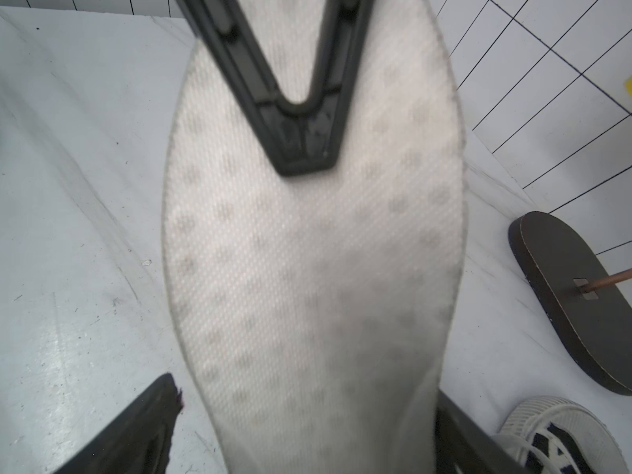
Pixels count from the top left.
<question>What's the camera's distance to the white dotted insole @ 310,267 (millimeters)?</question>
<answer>69 millimeters.</answer>
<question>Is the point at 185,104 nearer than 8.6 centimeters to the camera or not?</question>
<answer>Yes.</answer>
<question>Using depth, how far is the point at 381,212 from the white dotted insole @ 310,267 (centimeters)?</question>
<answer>2.2 centimeters.</answer>
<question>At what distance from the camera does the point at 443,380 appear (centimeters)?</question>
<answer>27.5 centimeters.</answer>
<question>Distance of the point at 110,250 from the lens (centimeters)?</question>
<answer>22.3 centimeters.</answer>
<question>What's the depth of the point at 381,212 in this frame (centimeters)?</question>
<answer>7.0 centimeters.</answer>
